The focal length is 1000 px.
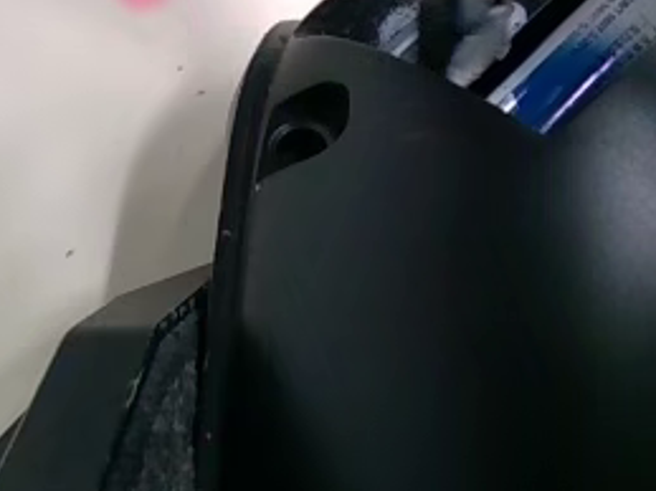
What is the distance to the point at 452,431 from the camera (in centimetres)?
7.4

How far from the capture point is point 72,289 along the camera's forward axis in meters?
0.11

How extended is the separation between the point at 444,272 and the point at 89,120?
6.1 centimetres

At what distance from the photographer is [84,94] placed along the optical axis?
0.13 metres

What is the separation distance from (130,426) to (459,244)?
0.095 feet

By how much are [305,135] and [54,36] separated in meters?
0.05

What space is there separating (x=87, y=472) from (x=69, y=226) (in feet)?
0.18

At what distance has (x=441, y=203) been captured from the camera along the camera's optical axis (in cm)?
8.2

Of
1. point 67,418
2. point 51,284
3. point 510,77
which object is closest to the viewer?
point 67,418

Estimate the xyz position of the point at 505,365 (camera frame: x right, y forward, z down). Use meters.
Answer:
(0.014, 0.076, 0.009)

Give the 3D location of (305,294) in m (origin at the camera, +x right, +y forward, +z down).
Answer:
(-0.002, 0.081, 0.004)

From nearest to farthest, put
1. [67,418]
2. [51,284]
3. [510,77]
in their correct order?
1. [67,418]
2. [510,77]
3. [51,284]

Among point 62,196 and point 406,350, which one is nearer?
point 406,350

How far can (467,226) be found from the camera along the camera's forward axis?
8.1 centimetres

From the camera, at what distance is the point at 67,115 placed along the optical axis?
0.408 ft

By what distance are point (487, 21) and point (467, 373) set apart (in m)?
0.04

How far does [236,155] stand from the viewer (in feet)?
0.31

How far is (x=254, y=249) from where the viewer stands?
85 mm

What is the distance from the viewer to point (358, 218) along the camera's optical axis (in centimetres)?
8.3

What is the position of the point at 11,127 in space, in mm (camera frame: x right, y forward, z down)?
(-38, 124, -14)

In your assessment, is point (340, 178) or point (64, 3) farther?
point (64, 3)

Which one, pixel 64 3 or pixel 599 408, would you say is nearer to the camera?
pixel 599 408

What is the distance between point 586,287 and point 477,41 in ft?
0.09
